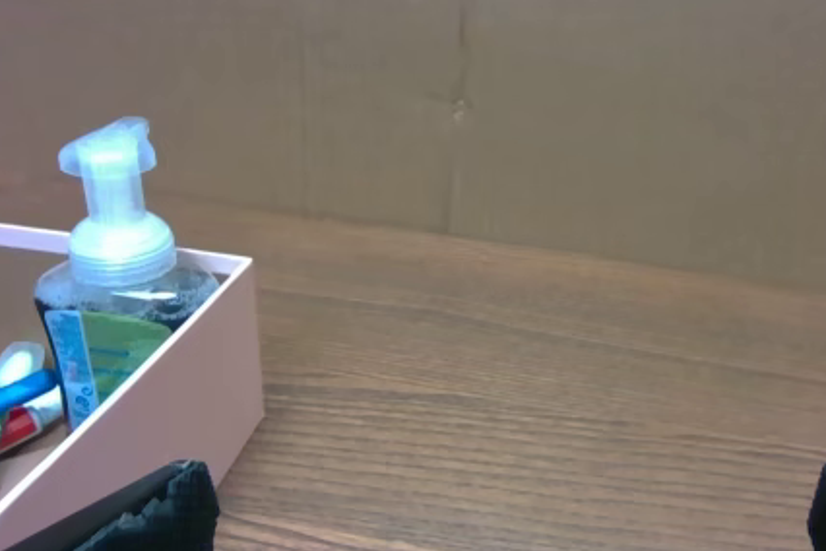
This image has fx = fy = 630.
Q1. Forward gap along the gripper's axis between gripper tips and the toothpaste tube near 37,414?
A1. ~18.7 cm.

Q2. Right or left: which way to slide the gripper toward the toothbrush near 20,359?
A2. Left.

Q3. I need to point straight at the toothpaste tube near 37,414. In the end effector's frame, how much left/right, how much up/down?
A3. Left by 24.1 cm and down by 13.0 cm.

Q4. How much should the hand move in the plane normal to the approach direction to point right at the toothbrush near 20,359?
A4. Left by 26.1 cm and down by 11.2 cm.

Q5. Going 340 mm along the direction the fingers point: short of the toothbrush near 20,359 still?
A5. Nope.

